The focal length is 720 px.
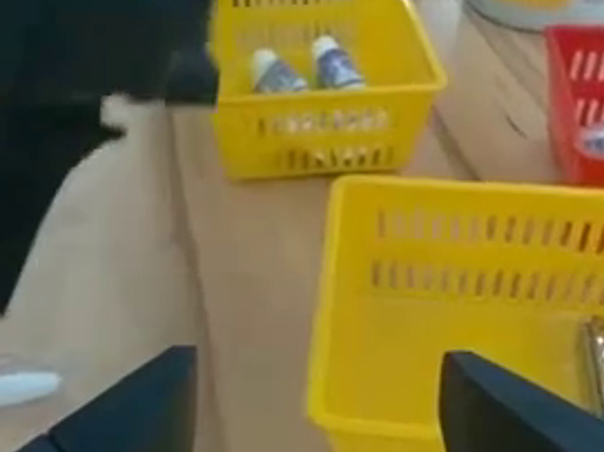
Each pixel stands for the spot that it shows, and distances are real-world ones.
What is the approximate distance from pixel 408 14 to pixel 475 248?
0.15 m

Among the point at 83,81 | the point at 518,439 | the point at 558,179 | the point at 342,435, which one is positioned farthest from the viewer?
the point at 558,179

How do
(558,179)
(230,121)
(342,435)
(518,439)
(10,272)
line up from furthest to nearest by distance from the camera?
(558,179) > (230,121) > (10,272) > (342,435) > (518,439)

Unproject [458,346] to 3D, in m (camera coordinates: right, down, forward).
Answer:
(0.061, 0.047, 0.287)

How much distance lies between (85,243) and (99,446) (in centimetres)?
27.5

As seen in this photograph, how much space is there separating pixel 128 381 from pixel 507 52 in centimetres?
42.6

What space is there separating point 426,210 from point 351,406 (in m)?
0.08

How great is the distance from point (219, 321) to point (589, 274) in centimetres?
14.8

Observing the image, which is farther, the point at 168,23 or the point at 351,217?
the point at 351,217

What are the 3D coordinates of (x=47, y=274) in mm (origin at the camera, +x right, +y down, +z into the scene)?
(-114, 22, 318)

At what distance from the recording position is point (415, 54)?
36.8 centimetres

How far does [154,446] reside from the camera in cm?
7.7

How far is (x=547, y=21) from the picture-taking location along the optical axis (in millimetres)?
475

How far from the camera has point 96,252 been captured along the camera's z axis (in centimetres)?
32.9

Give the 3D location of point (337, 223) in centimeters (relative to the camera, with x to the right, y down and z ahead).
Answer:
(1.2, -0.1, 25.7)

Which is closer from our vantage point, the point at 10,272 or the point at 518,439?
the point at 518,439

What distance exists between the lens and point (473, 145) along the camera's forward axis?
0.39 metres

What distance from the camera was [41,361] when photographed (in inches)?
11.14

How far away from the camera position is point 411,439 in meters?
0.20

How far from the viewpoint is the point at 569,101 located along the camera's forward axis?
12.68 inches

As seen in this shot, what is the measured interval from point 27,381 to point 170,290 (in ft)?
0.23

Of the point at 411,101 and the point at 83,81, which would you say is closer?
the point at 83,81

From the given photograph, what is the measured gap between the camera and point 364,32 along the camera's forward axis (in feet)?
1.46
